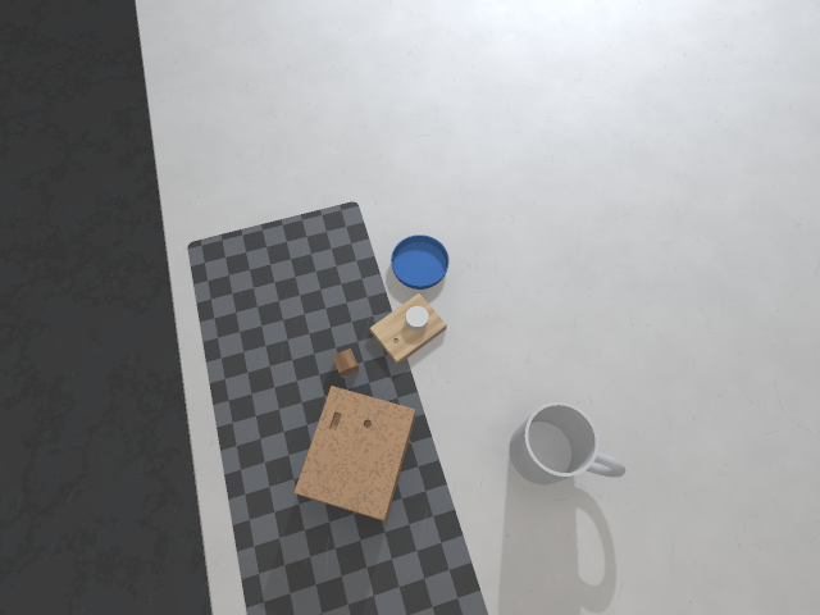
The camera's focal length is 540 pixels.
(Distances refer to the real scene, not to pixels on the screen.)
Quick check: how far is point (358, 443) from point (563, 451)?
around 8 inches
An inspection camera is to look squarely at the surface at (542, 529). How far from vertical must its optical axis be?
around 0°
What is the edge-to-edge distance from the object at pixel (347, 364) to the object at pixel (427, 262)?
around 4 inches
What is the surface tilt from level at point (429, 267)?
around 0°
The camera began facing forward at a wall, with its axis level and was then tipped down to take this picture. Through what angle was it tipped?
around 67°
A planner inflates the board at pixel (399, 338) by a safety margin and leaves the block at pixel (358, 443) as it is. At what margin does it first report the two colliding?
around 2 inches
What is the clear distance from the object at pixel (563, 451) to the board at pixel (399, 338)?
around 5 inches
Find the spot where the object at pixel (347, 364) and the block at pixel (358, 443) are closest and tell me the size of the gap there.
around 1 inch
